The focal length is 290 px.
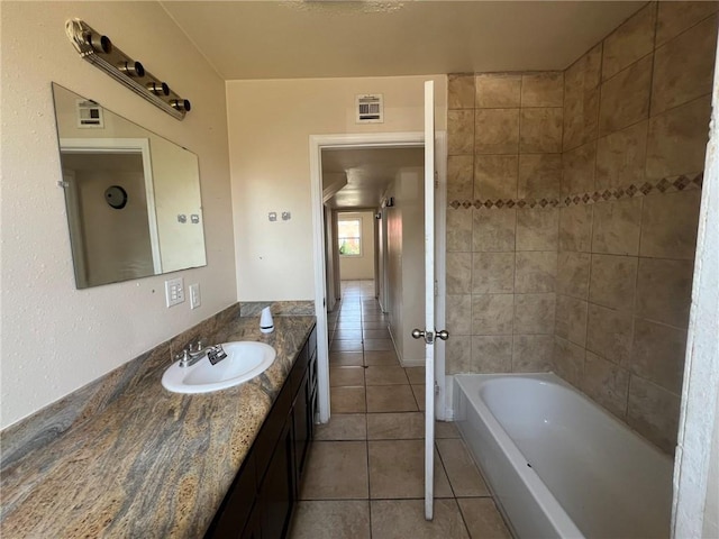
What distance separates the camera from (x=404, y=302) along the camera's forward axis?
322 centimetres

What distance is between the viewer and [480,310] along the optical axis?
211 cm

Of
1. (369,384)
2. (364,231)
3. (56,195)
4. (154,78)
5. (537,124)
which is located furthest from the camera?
(364,231)

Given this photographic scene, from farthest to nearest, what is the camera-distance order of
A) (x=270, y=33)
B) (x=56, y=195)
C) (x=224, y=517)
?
1. (x=270, y=33)
2. (x=56, y=195)
3. (x=224, y=517)

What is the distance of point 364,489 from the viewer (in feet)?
5.39

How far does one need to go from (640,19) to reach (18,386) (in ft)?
9.04

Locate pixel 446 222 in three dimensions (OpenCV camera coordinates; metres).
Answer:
(0.60, -0.32, 2.03)

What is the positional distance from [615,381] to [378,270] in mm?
5449

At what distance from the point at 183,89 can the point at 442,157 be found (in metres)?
1.55

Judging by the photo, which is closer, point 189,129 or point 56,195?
point 56,195

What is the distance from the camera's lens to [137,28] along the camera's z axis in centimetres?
121

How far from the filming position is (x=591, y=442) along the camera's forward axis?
1.72 meters

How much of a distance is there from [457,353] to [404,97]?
1.83 metres

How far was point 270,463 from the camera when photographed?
104 cm

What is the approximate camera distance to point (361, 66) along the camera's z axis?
71.5 inches

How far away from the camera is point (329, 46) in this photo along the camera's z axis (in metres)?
1.62

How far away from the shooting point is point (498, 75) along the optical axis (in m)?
1.92

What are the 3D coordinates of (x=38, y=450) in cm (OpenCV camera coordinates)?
(-85, 48, 77)

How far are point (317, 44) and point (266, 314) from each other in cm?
155

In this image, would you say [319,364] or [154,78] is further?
[319,364]

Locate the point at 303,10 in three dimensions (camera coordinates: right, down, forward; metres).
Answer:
(-0.26, -1.21, 1.37)

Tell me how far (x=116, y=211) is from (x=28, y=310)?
446 millimetres

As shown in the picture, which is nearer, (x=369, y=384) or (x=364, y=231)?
(x=369, y=384)
